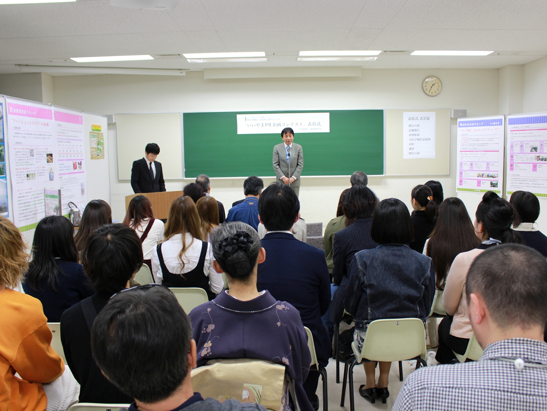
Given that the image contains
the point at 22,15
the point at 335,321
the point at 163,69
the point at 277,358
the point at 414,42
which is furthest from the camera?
the point at 163,69

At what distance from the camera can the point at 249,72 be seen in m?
6.43

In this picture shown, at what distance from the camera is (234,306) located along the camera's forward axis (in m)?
1.23

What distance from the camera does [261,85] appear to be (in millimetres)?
6617

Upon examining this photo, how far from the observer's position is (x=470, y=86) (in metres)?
6.62

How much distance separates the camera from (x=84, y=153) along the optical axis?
19.1 feet

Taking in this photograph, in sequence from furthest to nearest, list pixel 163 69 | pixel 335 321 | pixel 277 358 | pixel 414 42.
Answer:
pixel 163 69 > pixel 414 42 > pixel 335 321 > pixel 277 358

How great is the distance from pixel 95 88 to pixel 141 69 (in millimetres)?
1119

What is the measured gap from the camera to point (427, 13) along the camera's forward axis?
3.99 m

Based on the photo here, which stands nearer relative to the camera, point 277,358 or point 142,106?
point 277,358

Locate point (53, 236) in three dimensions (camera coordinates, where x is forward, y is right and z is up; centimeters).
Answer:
(199, -113, -16)

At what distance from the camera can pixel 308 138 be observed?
666cm

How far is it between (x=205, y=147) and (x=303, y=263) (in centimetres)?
530

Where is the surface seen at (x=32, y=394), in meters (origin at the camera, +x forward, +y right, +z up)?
(1.41, -0.88, -0.69)

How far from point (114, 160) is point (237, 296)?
624cm

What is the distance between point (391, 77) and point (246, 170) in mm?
3014

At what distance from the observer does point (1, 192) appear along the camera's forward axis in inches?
158

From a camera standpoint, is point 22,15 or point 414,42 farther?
point 414,42

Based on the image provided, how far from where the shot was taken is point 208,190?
4741mm

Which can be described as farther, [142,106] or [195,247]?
[142,106]

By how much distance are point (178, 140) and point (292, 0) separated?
12.1ft

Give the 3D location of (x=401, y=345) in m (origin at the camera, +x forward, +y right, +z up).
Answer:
(1.95, 0.66, -0.73)

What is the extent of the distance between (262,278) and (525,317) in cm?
114
